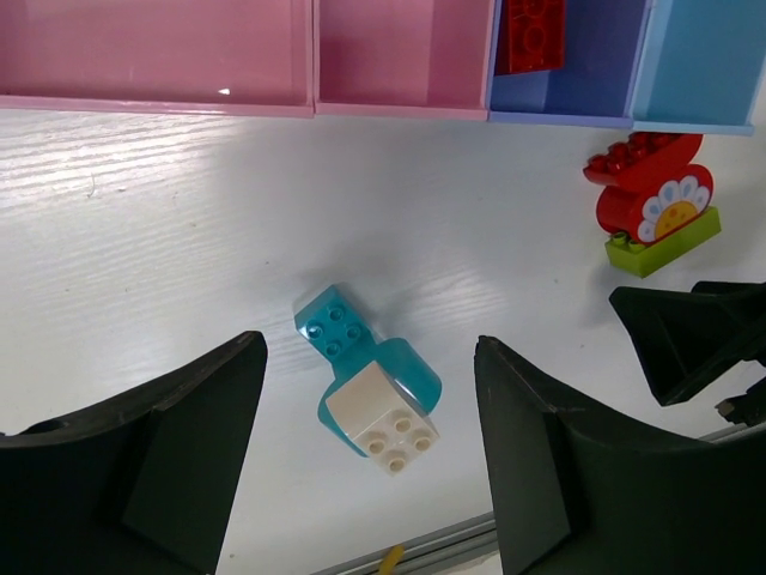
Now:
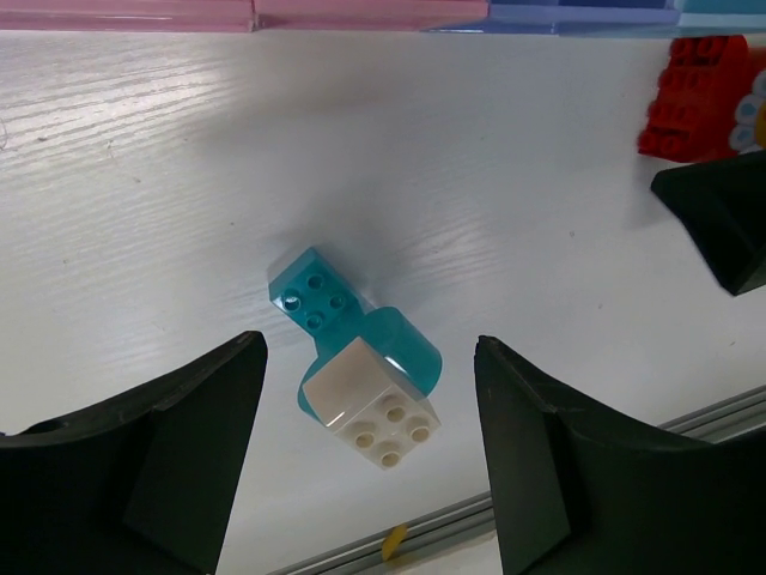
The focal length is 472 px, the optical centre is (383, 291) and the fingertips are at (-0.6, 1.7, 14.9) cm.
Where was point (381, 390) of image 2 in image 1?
[391, 405]
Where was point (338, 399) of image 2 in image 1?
[354, 412]
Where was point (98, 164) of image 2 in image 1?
[163, 211]
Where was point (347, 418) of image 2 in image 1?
[362, 428]
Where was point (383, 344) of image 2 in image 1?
[392, 369]
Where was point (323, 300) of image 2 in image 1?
[341, 330]
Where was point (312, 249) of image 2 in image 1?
[333, 287]
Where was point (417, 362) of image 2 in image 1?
[420, 385]
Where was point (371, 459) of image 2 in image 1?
[380, 464]
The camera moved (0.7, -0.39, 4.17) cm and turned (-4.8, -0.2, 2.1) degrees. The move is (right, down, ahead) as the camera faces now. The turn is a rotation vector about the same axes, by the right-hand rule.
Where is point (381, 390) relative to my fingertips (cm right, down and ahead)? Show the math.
Match in image 1: (391, 405)
Lens distortion: small
With the camera's turn undone = (391, 405) rotated by (4.8, 0.2, -2.1) degrees = (396, 364)
Parallax in y = 364 - 390 = -26 px
Pixels from centre = 364 - 291 = 73 px
Depth = (focal length · move down - pixels from centre · move ahead) / parallax = (472 · (-0.39) - 73 · 4.17) / (-26) = (-184.08 - 304.41) / (-26) = -488.49 / (-26) = 18.8 cm
Right of the camera = (x - centre x) · depth / focal length = (381 - 383) · 18.8 / 472 = -0.1 cm
Down from the camera = (y - centre y) · depth / focal length = (390 - 291) · 18.8 / 472 = 3.9 cm
Offset = (right, down, depth) - fingertips = (-0.1, 3.9, 18.8) - (-0.6, 1.7, 14.9) = (0.5, 2.2, 3.9) cm
Between the fingers? no
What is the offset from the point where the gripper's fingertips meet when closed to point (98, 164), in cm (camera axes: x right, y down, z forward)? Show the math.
Match in image 1: (163, 211)
Lens distortion: small
With the camera's turn undone = (163, 211) rotated by (4.8, 0.2, -2.1) degrees = (158, 178)
Parallax in x = 158 - 98 = 60 px
Pixels from centre = 158 - 383 = -225 px
Depth = (focal length · move right - pixels from centre · move ahead) / parallax = (472 · 0.7 - (-225) · 4.17) / 60 = (330.4 - (-938.25)) / 60 = 1268.65 / 60 = 21.1 cm
Right of the camera = (x - centre x) · depth / focal length = (98 - 383) · 21.1 / 472 = -12.7 cm
Down from the camera = (y - centre y) · depth / focal length = (164 - 291) · 21.1 / 472 = -5.7 cm
Offset = (right, down, depth) - fingertips = (-12.7, -5.7, 21.1) - (-0.6, 1.7, 14.9) = (-12.1, -7.4, 6.2) cm
Between the fingers? no
